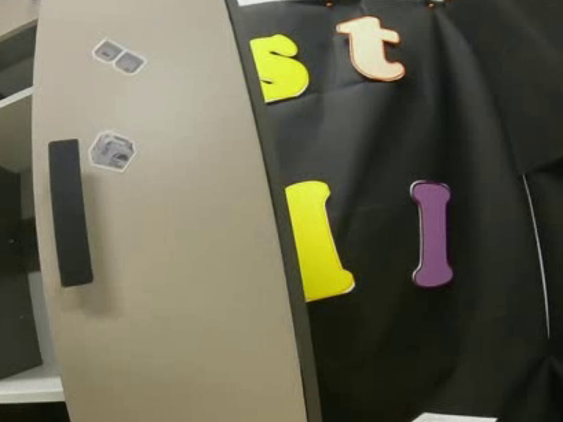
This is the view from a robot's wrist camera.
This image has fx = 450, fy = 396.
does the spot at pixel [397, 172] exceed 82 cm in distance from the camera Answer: Yes.
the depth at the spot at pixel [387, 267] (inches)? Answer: Maybe 41.0 in.
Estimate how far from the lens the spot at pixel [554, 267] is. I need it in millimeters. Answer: Close to 1147 mm.
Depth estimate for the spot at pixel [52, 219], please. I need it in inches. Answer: Looks like 14.9 in.
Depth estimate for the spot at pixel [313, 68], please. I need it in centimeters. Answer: Its depth is about 116.8 cm.
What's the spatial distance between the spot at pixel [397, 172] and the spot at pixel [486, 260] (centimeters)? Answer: Roughly 39.8 cm in a straight line.
